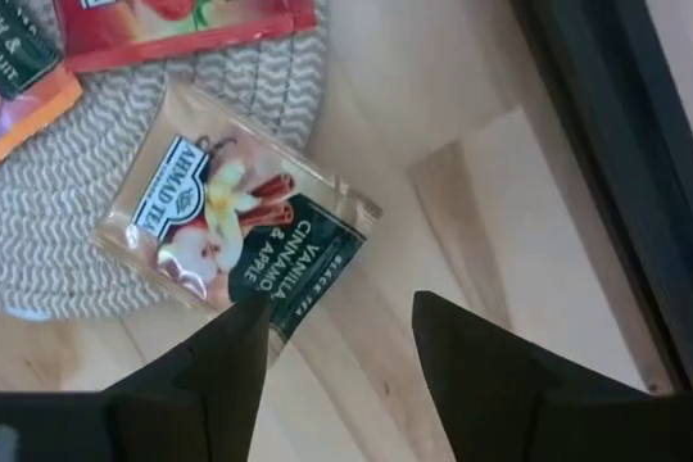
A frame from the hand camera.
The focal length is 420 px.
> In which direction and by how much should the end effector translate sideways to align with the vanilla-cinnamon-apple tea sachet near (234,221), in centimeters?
Left by 3.2 cm
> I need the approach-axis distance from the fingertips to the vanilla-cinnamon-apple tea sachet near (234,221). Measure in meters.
0.029 m
